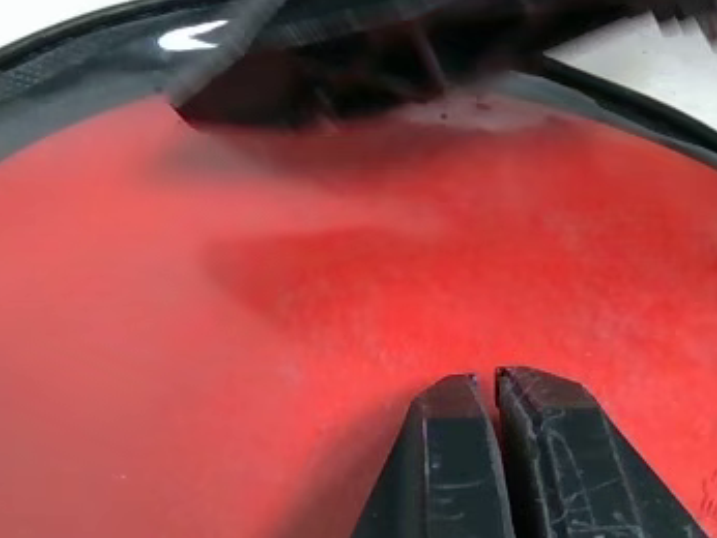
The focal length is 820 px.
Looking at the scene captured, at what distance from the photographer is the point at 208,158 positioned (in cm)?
13.2

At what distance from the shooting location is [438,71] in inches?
5.05

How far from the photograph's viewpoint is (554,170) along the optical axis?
5.09 inches

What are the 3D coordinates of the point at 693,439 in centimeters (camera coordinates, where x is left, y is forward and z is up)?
(-4.4, 10.3, -2.2)

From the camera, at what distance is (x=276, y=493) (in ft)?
0.328

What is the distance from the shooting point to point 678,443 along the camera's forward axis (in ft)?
0.338

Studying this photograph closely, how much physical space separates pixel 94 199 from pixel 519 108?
7.0 centimetres

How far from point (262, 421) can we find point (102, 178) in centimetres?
5.0

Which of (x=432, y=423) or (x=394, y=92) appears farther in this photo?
(x=394, y=92)

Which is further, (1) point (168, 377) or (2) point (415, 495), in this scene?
(1) point (168, 377)

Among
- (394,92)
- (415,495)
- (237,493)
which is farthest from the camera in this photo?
(394,92)

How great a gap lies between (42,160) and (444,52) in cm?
6.6

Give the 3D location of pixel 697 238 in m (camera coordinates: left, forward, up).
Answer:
(-0.052, 0.122, 0.005)

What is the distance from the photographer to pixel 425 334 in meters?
0.115

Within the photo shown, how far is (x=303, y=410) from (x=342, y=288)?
0.020 m

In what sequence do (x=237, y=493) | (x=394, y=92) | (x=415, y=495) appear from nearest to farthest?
1. (x=415, y=495)
2. (x=237, y=493)
3. (x=394, y=92)

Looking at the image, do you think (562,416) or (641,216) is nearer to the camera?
(562,416)

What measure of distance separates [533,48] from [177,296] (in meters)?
0.067

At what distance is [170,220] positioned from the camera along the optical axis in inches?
4.94

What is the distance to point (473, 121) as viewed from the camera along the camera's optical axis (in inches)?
5.30

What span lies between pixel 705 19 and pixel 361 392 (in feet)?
0.248

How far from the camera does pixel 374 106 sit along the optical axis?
0.437 ft

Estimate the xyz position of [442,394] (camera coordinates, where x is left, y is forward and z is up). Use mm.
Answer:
(-10, 93, -14)
